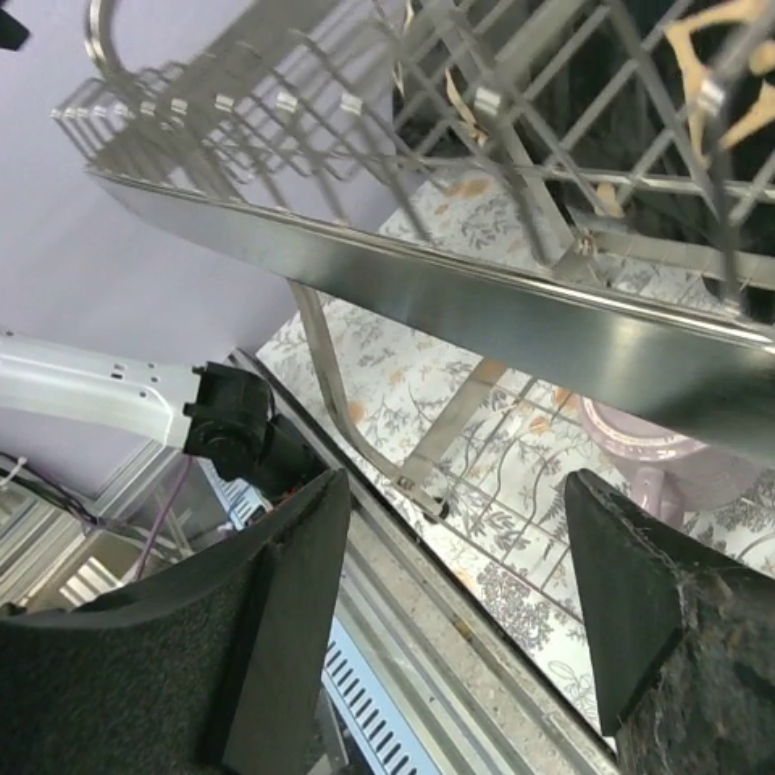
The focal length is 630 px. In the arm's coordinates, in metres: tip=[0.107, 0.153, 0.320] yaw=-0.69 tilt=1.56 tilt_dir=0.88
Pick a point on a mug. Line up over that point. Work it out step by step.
Mug: at (678, 475)
Where the gripper would land: (732, 727)
Gap right in the picture ~ 0.020 m, after correcting for the viewing angle (in raw pixels, the point is left of the landing spot)
Gap up in the picture ~ 0.106 m
Picture right, in the arm's axes = (cos(yaw), sin(yaw)) = (cos(-0.69), sin(-0.69)) = (0.771, -0.637)
Picture up, in the arm's axes = (-sin(yaw), cos(yaw)) = (0.637, 0.771)
Move = gap right * picture right + gap up * picture up = 0.020 * (0.771, -0.637) + 0.106 * (0.637, 0.771) = (0.083, 0.069) m
Goal = tip + move = (0.107, 0.153) + (0.083, 0.069) = (0.190, 0.222) m
Length of the move = sqrt(0.083**2 + 0.069**2) = 0.108 m
Lined up before the move (within 0.02 m)? 0.108 >= 0.02, so no
